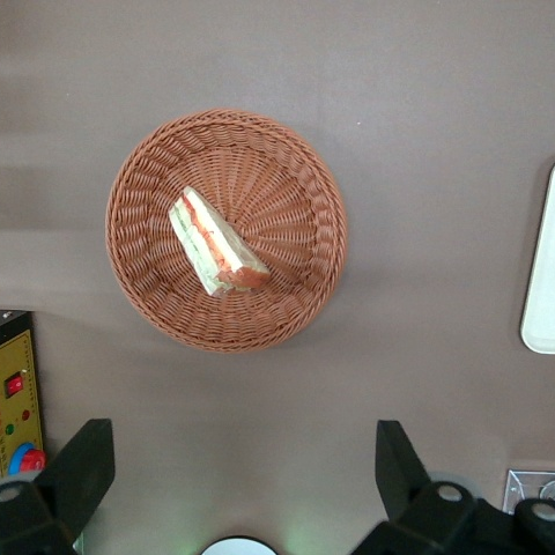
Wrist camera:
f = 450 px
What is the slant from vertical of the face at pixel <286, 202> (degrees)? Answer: About 89°.
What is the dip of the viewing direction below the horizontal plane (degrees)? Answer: About 77°.
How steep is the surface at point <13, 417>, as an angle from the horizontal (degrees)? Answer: About 90°.
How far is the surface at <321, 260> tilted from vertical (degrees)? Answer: About 34°.
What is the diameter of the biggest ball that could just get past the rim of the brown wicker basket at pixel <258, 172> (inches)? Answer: About 11in.
